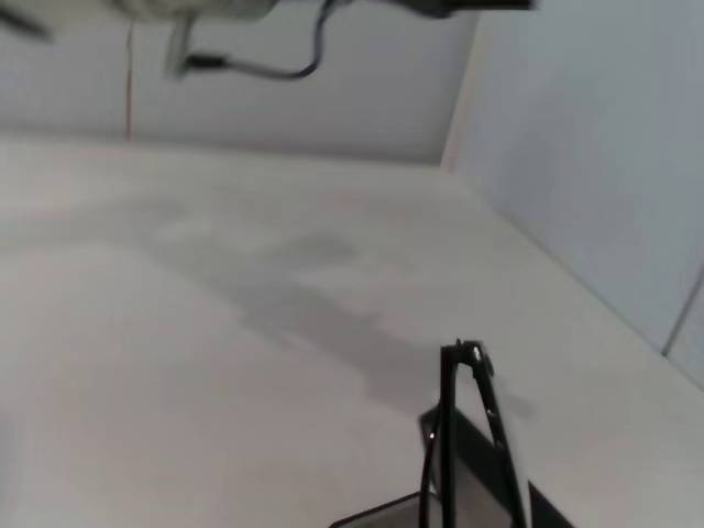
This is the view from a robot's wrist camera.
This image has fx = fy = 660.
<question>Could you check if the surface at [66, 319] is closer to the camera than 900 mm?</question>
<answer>Yes.</answer>
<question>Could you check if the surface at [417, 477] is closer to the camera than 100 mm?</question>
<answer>No.</answer>
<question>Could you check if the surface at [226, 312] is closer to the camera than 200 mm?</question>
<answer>No.</answer>
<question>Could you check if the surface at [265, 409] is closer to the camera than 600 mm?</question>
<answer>Yes.</answer>
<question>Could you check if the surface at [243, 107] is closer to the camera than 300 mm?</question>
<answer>No.</answer>
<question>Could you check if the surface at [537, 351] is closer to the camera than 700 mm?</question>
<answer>Yes.</answer>
